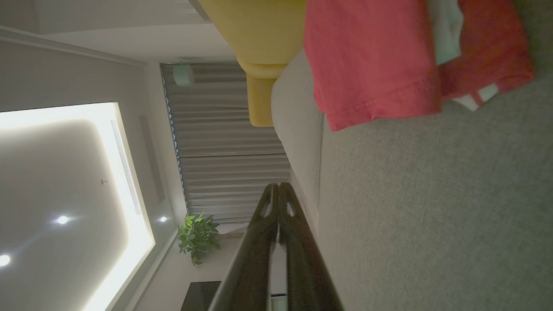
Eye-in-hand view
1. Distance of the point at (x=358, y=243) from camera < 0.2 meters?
no
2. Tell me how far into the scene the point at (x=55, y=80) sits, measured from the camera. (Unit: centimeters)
186.3 centimeters
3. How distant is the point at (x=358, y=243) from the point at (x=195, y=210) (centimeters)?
443.2 centimeters
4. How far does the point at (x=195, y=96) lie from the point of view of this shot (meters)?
3.483 meters
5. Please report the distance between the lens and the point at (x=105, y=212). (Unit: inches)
101.4 inches
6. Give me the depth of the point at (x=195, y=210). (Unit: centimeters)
426.7 centimeters
